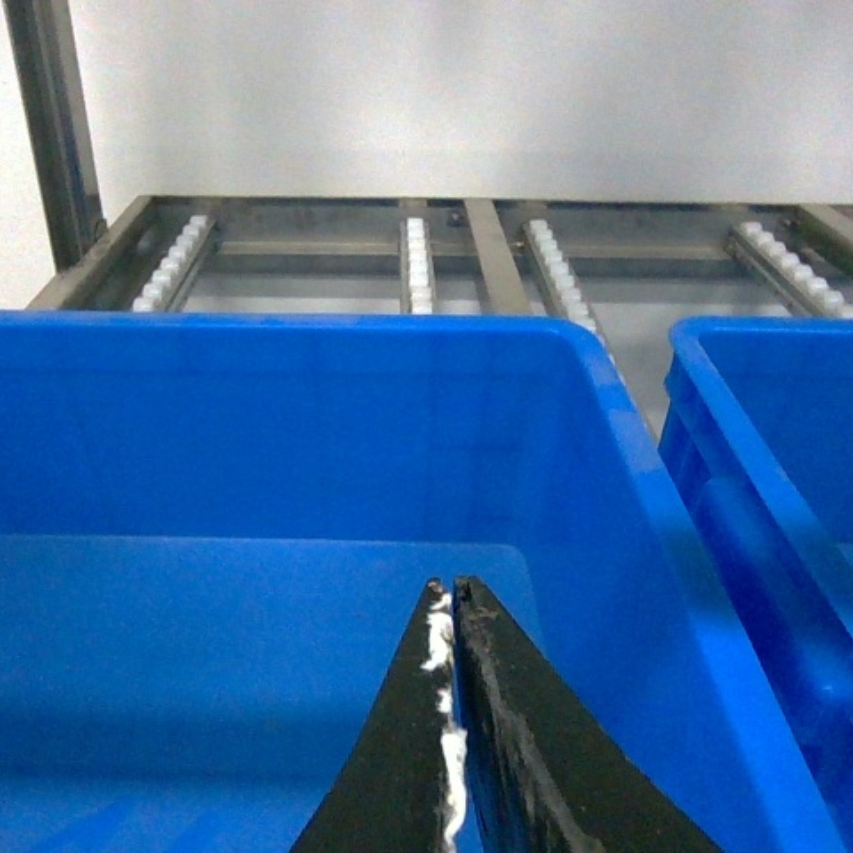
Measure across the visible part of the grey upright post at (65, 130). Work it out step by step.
Physical size ≈ 6.5 cm
Opposite edges: (30, 137), (88, 126)
Size in pixels = √((88 − 30)² + (137 − 126)²) = 59 px
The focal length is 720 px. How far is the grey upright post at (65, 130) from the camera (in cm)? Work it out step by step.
Distance from the camera = focal length × physical size ÷ size in pixels = 720 × 6.5 ÷ 59 = 79.3 cm
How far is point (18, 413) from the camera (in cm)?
40.7
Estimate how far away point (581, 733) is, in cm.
7.1
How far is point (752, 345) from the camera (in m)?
0.38
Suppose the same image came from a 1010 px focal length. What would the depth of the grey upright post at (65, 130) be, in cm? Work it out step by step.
Distance from the camera = focal length × physical size ÷ size in pixels = 1010 × 6.5 ÷ 59 = 111.3 cm
